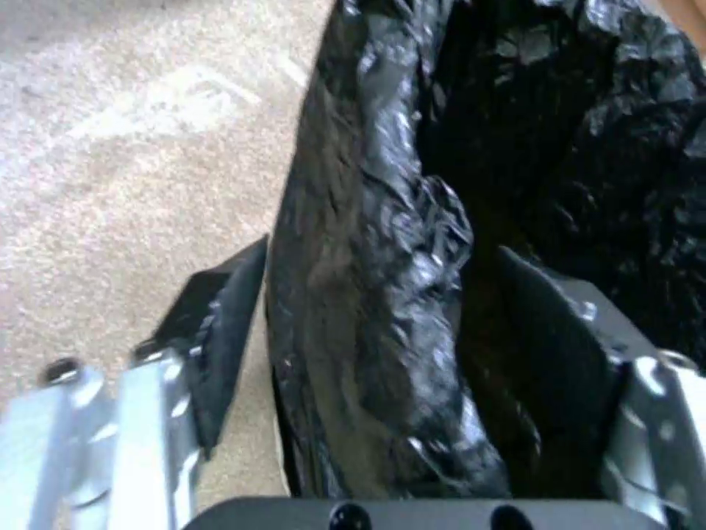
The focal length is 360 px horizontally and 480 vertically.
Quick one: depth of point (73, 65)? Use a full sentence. The photo places point (73, 65) at a depth of 0.335 m.
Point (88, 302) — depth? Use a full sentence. The distance from the camera to point (88, 302) is 0.286 m.
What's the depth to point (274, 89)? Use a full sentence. Seen from the camera, point (274, 89) lies at a depth of 0.416 m.
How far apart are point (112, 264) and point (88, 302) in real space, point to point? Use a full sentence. The distance from point (112, 264) to point (88, 302) is 0.029 m.
